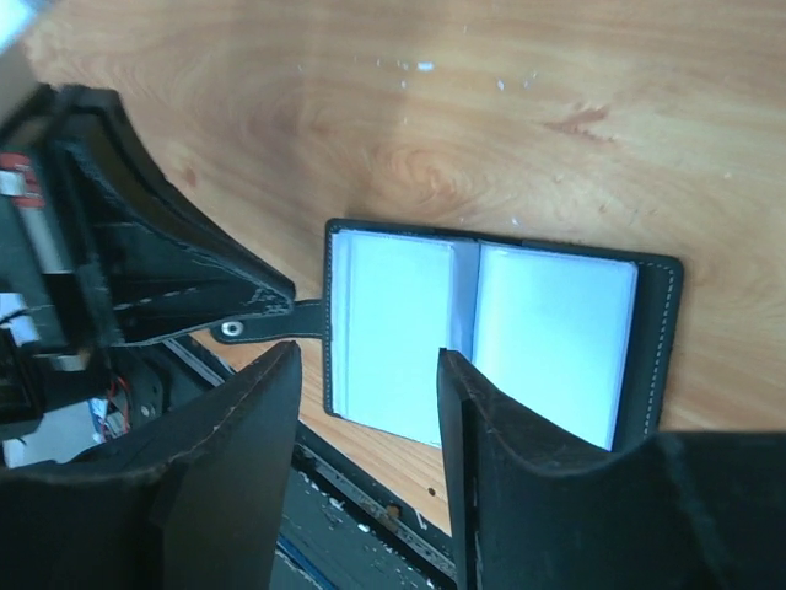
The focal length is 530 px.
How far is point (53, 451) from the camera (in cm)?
55.3
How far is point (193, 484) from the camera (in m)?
0.073
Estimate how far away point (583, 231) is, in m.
0.197
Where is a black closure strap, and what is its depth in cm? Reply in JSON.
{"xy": [300, 325], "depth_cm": 26.8}
